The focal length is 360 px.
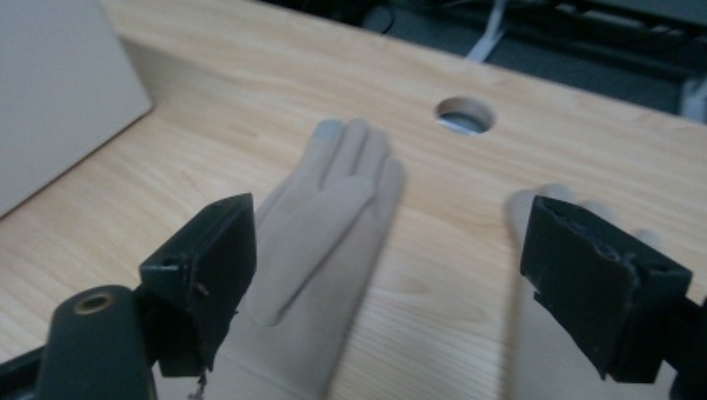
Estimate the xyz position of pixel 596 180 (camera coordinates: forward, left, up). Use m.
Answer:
(0.266, -0.180, 0.014)

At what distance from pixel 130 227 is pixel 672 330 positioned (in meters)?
0.264

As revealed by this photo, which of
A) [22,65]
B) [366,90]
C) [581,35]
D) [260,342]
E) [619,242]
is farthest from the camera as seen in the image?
[581,35]

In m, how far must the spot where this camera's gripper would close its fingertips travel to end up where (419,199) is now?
0.147

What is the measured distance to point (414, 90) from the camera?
0.330 metres

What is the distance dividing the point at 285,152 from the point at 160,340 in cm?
22.3

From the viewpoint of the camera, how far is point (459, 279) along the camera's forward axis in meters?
0.217

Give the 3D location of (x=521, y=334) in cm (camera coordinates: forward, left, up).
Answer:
(19.7, -9.2, -7.4)

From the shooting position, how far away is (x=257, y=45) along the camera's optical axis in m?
0.371

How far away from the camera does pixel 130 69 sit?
27.5 centimetres

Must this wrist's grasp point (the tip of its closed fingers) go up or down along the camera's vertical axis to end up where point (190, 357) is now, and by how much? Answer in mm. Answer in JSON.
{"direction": "down", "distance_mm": 23}

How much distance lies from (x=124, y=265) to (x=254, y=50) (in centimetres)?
24.4

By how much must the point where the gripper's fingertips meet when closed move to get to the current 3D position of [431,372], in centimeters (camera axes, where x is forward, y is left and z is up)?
(7.2, -3.1, -8.2)

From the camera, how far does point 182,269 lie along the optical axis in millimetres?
63

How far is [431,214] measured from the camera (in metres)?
0.246

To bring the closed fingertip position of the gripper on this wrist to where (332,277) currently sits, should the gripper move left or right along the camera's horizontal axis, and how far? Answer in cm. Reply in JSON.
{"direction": "left", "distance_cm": 2.0}

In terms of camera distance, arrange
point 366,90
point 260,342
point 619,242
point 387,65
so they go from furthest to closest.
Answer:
point 387,65, point 366,90, point 260,342, point 619,242

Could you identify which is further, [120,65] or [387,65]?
[387,65]

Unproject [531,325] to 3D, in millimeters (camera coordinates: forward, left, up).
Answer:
(199, -99, -70)

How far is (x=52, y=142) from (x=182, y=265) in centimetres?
25.7

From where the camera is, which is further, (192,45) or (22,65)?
(192,45)

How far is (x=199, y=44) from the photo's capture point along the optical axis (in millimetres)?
371

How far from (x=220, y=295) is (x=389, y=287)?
14.9 cm

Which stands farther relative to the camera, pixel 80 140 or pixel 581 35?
pixel 581 35

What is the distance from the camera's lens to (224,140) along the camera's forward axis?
0.937 ft

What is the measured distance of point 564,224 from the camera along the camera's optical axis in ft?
0.258

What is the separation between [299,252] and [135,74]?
7.88 inches
